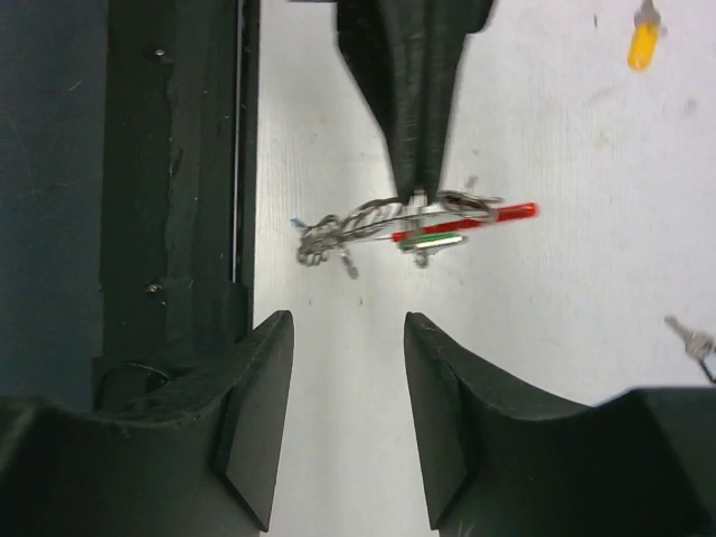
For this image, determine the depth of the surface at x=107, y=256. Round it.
17 inches, roughly.
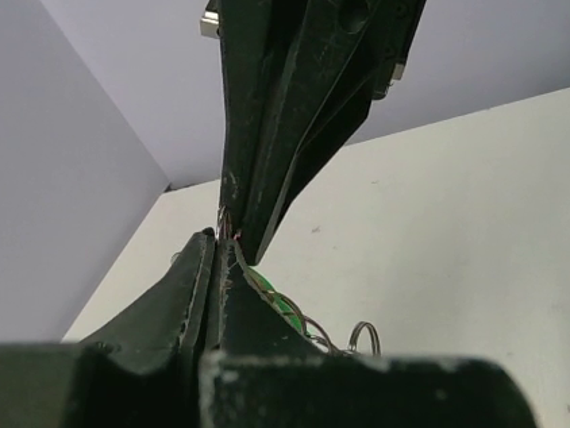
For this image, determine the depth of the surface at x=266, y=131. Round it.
6 inches, roughly.
